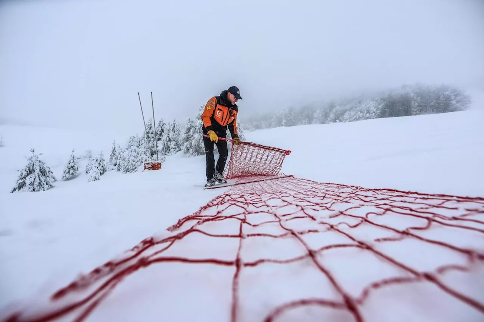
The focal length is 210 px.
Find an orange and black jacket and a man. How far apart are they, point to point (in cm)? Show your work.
Orange and black jacket: pixel (220, 116), depth: about 368.0 cm
Man: pixel (217, 128), depth: about 380.3 cm
Difference in the image plane: about 20.6 cm
Depth difference = 380.3 - 368.0 = 12.3 cm
Straight-line distance = sqrt(difference in the image plane^2 + depth difference^2) = sqrt(20.6^2 + 12.3^2) = 24.0 cm
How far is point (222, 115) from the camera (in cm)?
368.4
